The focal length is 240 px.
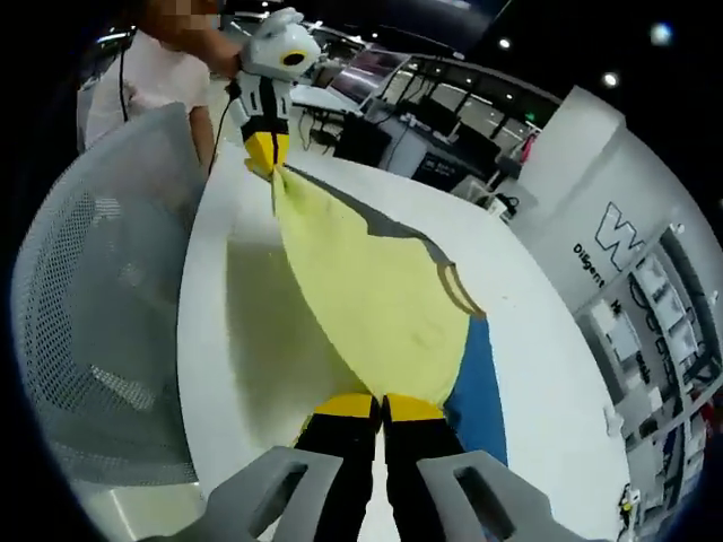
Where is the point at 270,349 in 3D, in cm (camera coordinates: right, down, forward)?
(-10.1, 6.6, 21.1)

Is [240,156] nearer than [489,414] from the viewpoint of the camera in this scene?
No

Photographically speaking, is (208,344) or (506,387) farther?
(506,387)

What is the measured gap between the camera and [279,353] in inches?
8.36

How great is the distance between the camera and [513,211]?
1.830m

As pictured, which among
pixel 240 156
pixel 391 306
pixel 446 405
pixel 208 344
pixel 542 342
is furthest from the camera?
pixel 542 342

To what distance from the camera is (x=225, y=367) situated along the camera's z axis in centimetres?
17.6

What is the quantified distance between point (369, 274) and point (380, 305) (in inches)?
1.83

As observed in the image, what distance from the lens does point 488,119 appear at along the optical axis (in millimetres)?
2851

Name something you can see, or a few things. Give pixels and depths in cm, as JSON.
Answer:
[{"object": "bench", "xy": [214, 294], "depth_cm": 21.4}, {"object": "blue sleeve", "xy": [480, 395], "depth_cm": 28.4}, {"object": "garment", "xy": [384, 294], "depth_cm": 31.7}]

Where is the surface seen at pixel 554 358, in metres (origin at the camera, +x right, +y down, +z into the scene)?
(0.456, 0.195, 0.459)

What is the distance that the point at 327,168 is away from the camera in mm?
516

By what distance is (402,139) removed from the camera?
2.091 metres

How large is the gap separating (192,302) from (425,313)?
0.299 meters

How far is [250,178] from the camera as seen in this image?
0.366 metres

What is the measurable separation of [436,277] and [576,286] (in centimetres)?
244.6

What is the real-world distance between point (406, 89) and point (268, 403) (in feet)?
20.194

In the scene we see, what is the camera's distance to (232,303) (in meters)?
0.219
